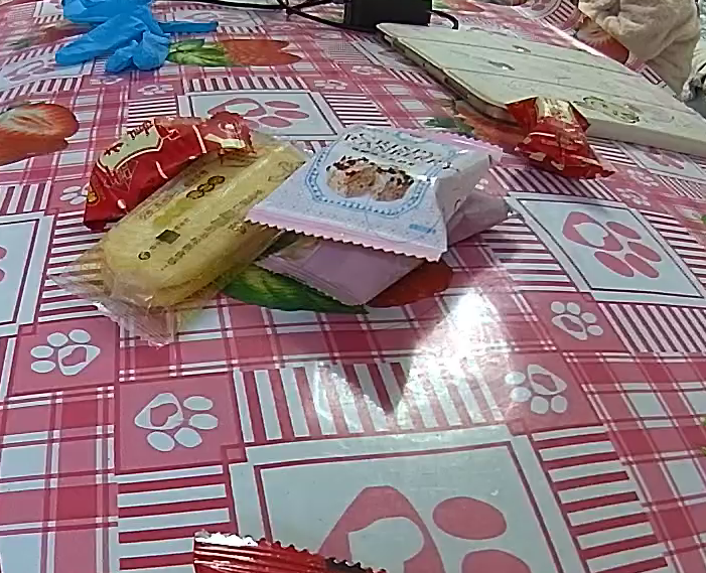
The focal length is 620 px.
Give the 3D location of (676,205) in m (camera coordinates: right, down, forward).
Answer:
(0.168, -0.052, 0.292)

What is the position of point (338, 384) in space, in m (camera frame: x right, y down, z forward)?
(-0.003, 0.024, 0.152)

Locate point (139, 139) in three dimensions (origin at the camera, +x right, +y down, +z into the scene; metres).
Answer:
(-0.068, -0.052, 0.196)

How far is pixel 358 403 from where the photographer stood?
14.8 cm

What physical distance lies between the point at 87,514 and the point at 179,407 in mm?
35

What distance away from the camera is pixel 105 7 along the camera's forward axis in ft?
1.377

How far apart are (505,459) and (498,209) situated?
9.7 cm

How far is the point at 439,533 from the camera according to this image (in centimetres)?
12.2

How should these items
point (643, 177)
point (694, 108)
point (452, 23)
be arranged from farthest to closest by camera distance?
1. point (694, 108)
2. point (452, 23)
3. point (643, 177)

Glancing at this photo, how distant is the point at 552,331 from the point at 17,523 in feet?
0.506

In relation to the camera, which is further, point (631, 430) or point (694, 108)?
point (694, 108)

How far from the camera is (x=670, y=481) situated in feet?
0.473

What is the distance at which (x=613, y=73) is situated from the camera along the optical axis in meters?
0.476

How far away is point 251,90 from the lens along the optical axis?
320mm

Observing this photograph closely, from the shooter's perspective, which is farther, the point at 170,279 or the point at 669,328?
the point at 669,328

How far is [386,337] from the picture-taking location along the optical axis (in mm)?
169

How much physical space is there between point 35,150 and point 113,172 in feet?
0.265

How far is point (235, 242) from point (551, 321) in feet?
0.320

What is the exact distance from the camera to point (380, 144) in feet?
0.628

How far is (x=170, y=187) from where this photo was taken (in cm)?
18.8

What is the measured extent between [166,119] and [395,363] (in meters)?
0.114

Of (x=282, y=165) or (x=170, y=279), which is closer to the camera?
(x=170, y=279)

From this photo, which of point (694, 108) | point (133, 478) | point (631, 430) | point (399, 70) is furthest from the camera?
point (694, 108)
